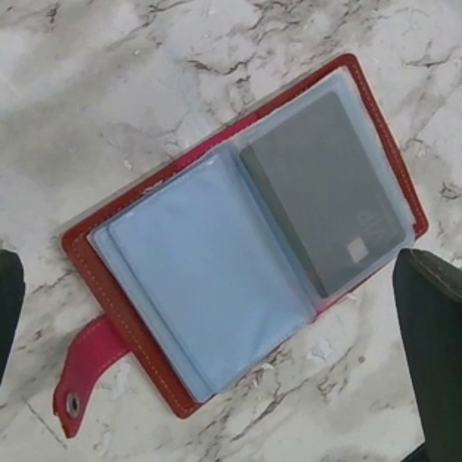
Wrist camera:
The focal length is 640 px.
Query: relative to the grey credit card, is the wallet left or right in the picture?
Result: left
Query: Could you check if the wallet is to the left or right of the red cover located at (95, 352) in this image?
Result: right
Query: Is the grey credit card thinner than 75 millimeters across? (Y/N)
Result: Y
